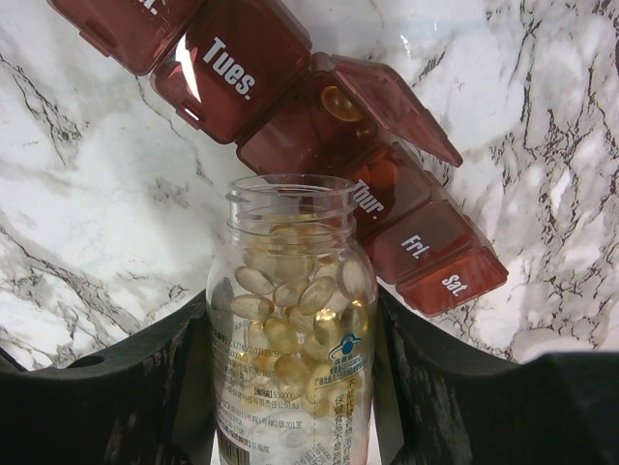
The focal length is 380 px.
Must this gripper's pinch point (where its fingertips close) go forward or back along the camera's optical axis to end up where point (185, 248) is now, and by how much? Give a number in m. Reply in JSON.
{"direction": "forward", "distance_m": 0.024}

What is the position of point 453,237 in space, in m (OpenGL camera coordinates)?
(0.051, -0.001, -0.137)

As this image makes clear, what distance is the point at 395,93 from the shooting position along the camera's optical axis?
9.8cm

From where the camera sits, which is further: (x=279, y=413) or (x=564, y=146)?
(x=564, y=146)

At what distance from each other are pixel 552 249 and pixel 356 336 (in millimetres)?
125

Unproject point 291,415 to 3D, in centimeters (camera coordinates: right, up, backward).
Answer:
(-0.5, -4.6, -9.6)

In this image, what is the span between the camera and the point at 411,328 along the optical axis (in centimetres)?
9.1

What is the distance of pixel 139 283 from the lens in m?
0.188

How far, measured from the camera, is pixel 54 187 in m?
0.151

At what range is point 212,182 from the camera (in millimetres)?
150

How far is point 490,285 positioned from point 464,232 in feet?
0.100

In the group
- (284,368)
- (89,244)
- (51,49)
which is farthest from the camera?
(89,244)

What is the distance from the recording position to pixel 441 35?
0.377 feet

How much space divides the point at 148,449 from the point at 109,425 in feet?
0.051

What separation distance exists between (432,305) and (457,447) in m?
0.112

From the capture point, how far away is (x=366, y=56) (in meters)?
0.119

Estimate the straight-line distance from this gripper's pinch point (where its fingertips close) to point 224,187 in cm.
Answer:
4.8

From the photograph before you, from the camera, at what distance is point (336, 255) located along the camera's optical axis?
10.2 centimetres

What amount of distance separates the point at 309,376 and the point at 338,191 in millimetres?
48

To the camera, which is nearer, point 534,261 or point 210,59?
point 210,59

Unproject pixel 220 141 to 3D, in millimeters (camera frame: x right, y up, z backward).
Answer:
(-28, 28, -113)

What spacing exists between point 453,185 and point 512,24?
5.8 centimetres

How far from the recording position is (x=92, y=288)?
0.625ft

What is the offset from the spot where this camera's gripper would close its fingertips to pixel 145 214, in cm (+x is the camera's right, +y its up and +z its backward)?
(-6.5, 2.8, -1.1)

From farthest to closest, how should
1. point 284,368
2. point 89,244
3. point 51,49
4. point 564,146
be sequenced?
point 89,244 > point 564,146 > point 51,49 > point 284,368

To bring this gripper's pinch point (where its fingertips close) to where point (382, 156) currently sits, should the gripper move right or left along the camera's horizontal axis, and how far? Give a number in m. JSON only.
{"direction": "right", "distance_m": 0.028}

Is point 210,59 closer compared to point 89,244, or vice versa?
point 210,59
